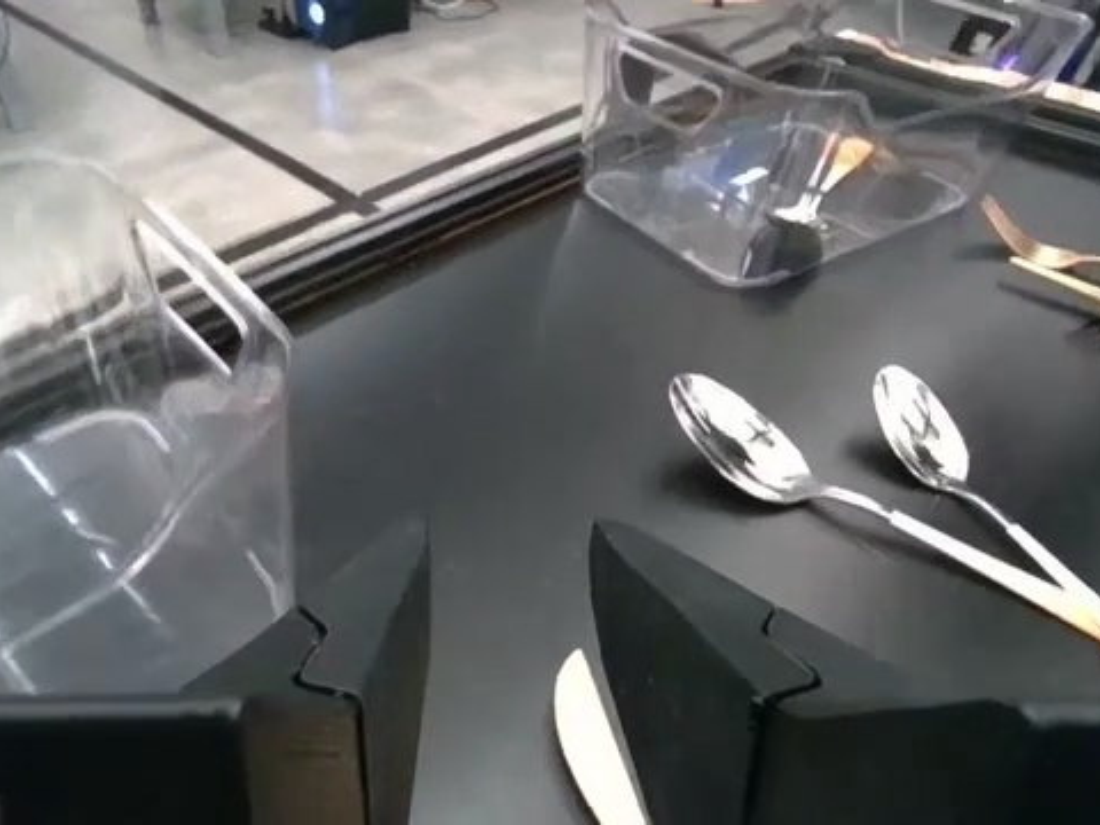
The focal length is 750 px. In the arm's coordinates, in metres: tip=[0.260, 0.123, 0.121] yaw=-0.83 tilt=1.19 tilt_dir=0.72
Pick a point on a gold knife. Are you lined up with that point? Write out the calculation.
Gold knife: at (585, 734)
Where the gripper would land, going straight down: below the picture
Error right in the picture ~ 0.036 m
Error up in the picture ~ 0.028 m
Picture right, in the arm's axes = (cos(yaw), sin(yaw)) = (cos(-0.83), sin(-0.83)) = (0.675, -0.738)
Picture up, in the arm's axes = (-sin(yaw), cos(yaw)) = (0.738, 0.675)
Move = error right * picture right + error up * picture up = 0.036 * (0.675, -0.738) + 0.028 * (0.738, 0.675) = (0.045, -0.008) m
Goal = tip + move = (0.260, 0.123) + (0.045, -0.008) = (0.305, 0.115) m
Length of the move = sqrt(0.045**2 + (-0.008)**2) = 0.046 m
Lined up (within 0.02 m)? 0.046 >= 0.02, so no
